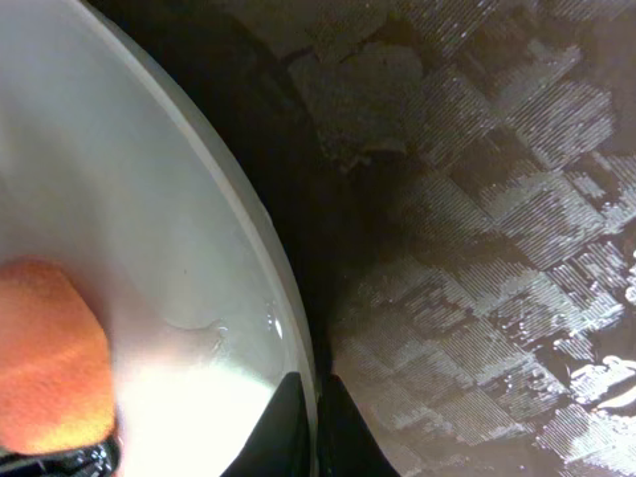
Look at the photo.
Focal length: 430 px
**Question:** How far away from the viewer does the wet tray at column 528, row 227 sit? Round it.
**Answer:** 8 cm

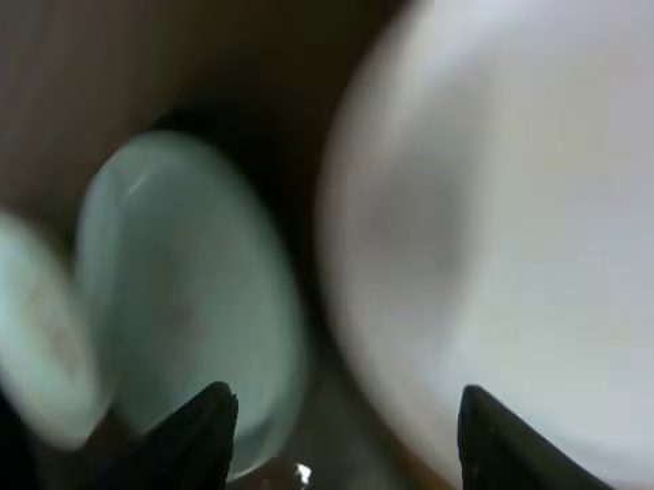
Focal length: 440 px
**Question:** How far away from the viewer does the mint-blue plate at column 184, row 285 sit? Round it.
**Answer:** 27 cm

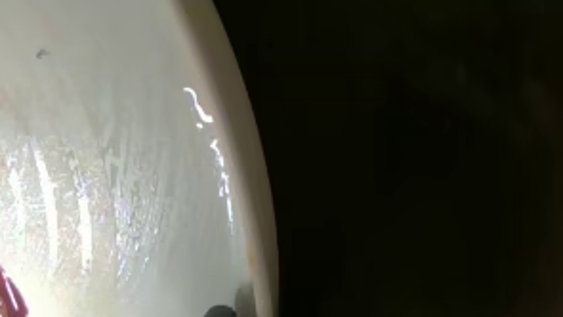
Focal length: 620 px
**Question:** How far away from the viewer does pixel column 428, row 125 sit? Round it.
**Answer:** 8 cm

